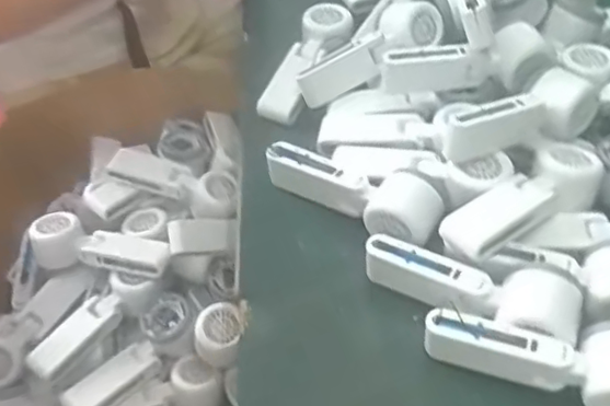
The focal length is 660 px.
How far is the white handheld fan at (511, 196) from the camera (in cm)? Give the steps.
Edge pixels: (441, 238), (599, 159)
Physical size ≈ 14.8 cm
Size in the image = √((599 - 441)² + (238 - 159)²) = 177 px
Distance from the camera = focal length × physical size / size in the image = 660 × 14.8 / 177 = 55.2 cm
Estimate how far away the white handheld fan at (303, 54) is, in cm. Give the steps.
Edge pixels: (338, 4), (276, 122)
Physical size ≈ 14.7 cm
Size in the image = √((338 - 276)² + (122 - 4)²) = 133 px
Distance from the camera = focal length × physical size / size in the image = 660 × 14.7 / 133 = 72.9 cm
